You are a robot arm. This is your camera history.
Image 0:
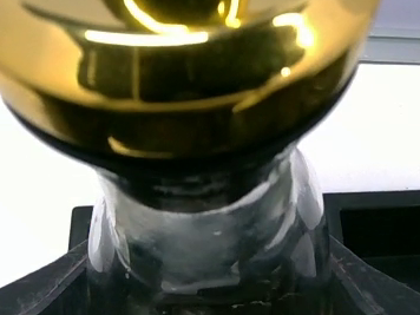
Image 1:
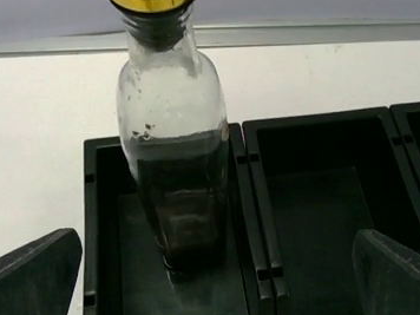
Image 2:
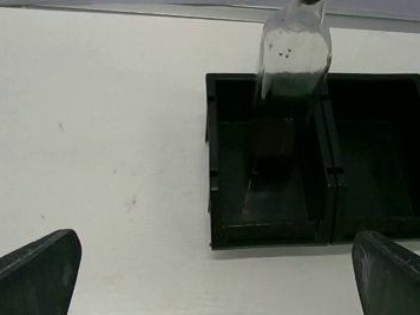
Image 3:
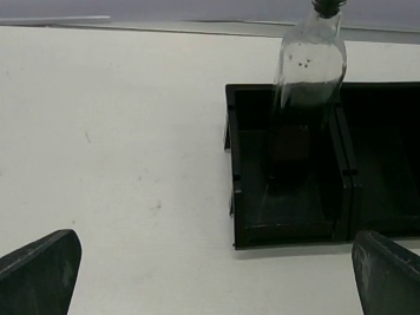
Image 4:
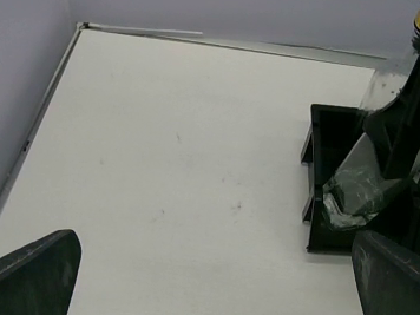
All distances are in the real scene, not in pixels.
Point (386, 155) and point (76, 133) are 43.1 centimeters apart.
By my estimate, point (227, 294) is 51.6 centimeters from the camera.
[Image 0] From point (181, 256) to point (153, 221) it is 1.0 centimeters.
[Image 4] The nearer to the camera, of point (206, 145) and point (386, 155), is point (386, 155).
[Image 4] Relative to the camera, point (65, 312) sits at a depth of 13.8 centimeters.
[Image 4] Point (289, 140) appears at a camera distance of 64.5 centimeters.
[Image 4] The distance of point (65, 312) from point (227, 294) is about 39.8 centimeters.
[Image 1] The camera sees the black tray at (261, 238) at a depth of 31.2 centimeters.
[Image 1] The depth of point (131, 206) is 40.6 centimeters.
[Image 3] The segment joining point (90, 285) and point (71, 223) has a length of 7.8 centimeters.
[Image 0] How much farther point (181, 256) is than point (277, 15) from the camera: 2.8 centimeters.
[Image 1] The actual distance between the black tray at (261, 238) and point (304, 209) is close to 10.6 centimeters.
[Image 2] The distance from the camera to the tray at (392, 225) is 45.3 centimeters.
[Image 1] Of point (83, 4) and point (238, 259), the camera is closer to point (238, 259).
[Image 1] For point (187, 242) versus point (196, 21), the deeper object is point (196, 21).
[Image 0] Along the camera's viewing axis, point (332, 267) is 11.1 centimeters out.
